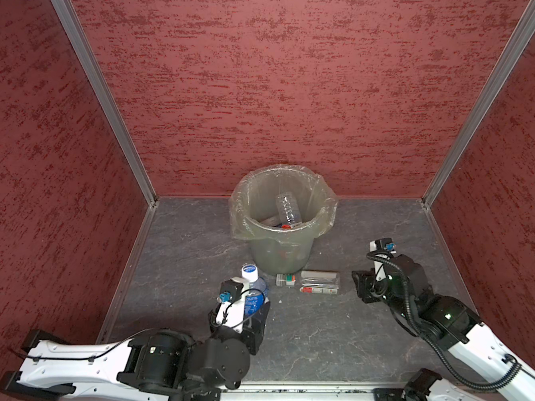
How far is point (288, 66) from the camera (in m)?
0.84
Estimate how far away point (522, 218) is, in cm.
79.9
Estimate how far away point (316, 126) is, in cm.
99.6
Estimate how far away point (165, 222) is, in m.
1.17
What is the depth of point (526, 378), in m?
0.43
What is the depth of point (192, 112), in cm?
96.3
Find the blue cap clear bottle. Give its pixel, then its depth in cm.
(288, 212), 95.0 cm
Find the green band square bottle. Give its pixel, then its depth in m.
(311, 281), 0.990 m
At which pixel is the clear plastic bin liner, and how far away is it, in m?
(299, 207), 0.982 m
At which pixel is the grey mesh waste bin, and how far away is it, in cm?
(299, 207), 98.2 cm
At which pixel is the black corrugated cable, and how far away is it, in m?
(516, 365), 0.417 m
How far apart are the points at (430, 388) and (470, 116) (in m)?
0.84
